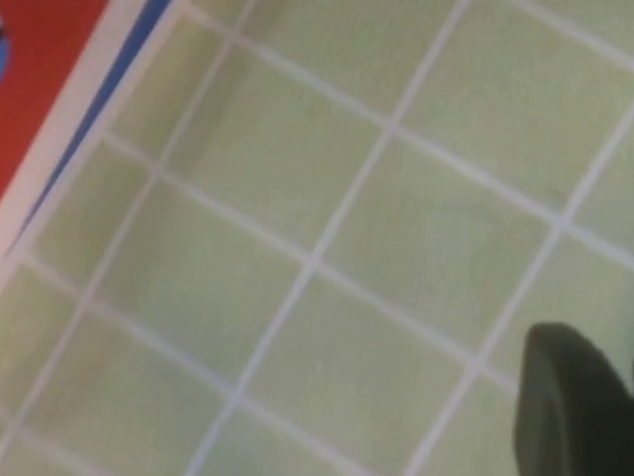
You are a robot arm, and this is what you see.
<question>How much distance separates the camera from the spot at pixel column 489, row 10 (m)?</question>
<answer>0.22 m</answer>
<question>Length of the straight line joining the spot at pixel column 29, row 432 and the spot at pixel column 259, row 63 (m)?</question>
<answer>0.12 m</answer>
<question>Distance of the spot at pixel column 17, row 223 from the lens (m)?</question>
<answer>0.22 m</answer>
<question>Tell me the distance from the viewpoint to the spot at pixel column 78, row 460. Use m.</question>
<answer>0.24 m</answer>
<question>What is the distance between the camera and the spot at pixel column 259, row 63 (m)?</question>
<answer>0.22 m</answer>
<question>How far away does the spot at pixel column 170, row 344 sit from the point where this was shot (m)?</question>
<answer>0.23 m</answer>
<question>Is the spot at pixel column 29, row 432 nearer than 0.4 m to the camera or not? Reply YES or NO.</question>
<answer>YES</answer>
